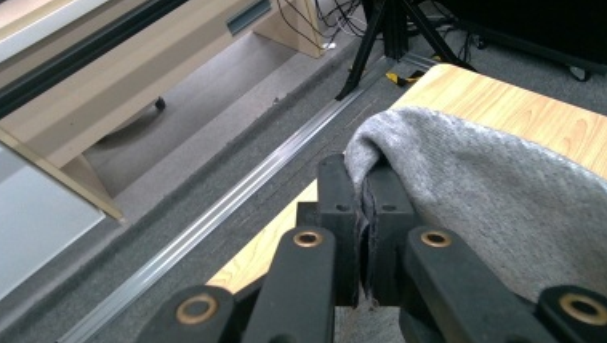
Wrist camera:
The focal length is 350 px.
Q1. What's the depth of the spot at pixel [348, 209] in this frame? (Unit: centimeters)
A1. Approx. 8.3 centimeters.

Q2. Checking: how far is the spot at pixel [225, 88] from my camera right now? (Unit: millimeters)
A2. Approx. 1722 millimeters.

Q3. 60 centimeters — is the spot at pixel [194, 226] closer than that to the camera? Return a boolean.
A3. False

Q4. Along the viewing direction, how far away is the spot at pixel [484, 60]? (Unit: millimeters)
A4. Approx. 1379 millimeters.

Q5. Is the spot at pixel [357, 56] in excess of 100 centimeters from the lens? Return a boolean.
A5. True

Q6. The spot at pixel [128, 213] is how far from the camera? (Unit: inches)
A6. Approx. 55.3 inches.

